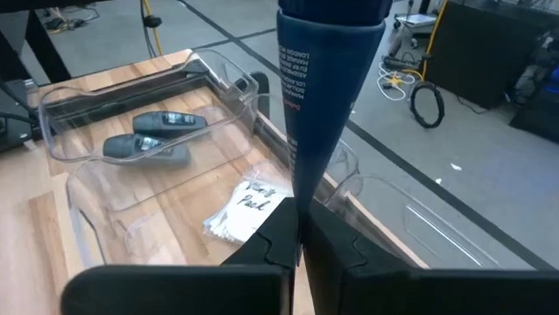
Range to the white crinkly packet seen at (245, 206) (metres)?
That's 0.336 metres.
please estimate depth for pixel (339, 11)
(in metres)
It's 0.064 metres away.
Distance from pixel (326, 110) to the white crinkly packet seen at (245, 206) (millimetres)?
Estimated: 273 millimetres.
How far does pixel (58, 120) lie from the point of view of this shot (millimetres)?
472 millimetres.
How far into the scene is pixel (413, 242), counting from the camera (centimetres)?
Close to 27.5 centimetres.
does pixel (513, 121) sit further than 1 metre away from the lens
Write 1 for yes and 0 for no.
1
